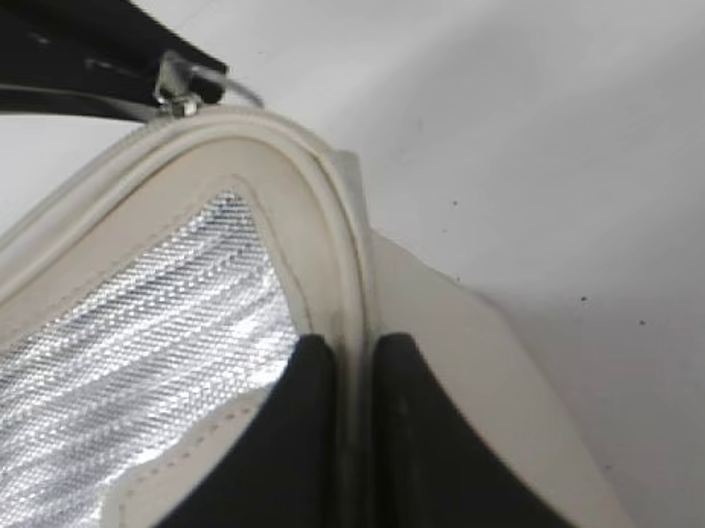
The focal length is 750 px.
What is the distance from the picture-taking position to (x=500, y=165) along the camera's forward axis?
252 mm

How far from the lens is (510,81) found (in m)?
0.258

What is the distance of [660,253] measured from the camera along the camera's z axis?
8.73 inches

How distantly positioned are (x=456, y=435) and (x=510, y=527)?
0.060 ft

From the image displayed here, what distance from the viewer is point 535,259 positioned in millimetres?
239

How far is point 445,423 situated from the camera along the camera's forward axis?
0.297 ft

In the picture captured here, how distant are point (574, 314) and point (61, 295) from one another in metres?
0.148

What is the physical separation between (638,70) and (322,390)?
0.610 feet

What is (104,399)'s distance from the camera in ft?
0.489

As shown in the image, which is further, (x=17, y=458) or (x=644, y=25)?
(x=644, y=25)

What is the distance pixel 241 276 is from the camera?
143mm

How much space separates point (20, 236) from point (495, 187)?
0.151m

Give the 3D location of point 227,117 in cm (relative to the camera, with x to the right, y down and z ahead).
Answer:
(-2.5, -2.9, 14.8)

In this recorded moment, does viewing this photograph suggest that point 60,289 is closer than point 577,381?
Yes

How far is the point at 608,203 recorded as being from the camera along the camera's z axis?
23.2cm

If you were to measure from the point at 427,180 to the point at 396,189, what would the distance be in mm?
12

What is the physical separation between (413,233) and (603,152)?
0.068 metres

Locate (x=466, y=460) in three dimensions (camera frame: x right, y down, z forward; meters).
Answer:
(0.013, 0.022, 0.083)

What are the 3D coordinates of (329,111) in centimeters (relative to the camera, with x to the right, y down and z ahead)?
(-0.9, -5.9, 29.0)

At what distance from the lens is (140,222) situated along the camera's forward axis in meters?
0.148

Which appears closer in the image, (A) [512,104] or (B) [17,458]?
(B) [17,458]
